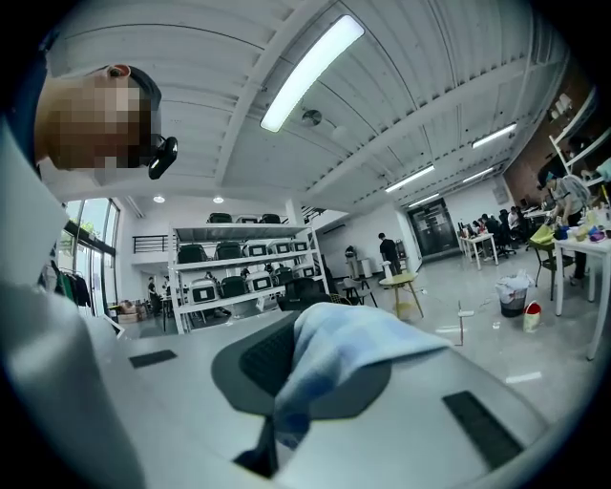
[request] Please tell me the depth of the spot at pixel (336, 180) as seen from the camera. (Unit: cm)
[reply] approx. 281.2 cm
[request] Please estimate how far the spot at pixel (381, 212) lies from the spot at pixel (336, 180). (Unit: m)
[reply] approx. 2.816 m
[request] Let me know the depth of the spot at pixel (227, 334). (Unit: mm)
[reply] approx. 1322 mm
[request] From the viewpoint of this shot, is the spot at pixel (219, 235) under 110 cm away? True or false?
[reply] false
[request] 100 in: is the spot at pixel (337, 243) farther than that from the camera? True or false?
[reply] true
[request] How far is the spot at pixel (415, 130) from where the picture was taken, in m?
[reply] approx. 1.727 m
